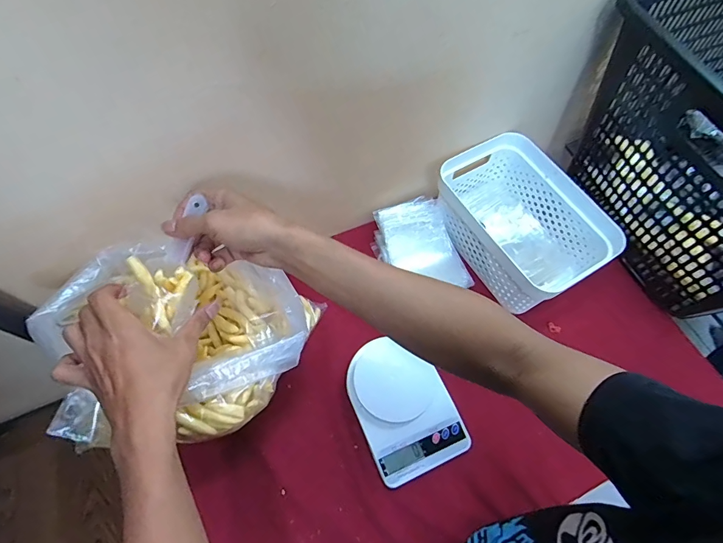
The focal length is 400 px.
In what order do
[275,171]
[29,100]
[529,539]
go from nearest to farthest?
[29,100] → [529,539] → [275,171]

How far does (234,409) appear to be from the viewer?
427 mm

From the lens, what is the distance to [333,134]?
1.651ft

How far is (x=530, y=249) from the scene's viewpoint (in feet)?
2.196

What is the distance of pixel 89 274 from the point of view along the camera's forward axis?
471 mm

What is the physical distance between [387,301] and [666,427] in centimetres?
21.9

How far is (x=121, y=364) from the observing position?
33.1 cm

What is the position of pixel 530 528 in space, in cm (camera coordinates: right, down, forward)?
(16.1, 24.4, 38.2)

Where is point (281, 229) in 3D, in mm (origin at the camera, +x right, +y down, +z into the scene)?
(-74, -39, 370)

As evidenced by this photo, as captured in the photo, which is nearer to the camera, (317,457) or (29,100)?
(29,100)

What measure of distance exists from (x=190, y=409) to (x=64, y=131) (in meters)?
0.287

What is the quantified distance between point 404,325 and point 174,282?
0.226m

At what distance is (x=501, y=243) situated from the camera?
2.241 feet

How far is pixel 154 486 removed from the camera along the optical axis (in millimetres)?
303

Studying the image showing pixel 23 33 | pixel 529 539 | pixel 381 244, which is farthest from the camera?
pixel 381 244

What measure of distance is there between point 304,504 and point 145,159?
45.2 centimetres

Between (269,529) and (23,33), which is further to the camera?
(269,529)

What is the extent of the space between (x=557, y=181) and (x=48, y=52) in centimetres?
65.1

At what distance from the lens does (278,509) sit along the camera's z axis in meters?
0.512

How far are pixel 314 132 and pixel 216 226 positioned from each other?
0.611 ft

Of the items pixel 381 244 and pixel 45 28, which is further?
pixel 381 244

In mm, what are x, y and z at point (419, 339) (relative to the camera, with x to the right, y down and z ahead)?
(55, 64, 378)

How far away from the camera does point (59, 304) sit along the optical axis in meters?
0.445
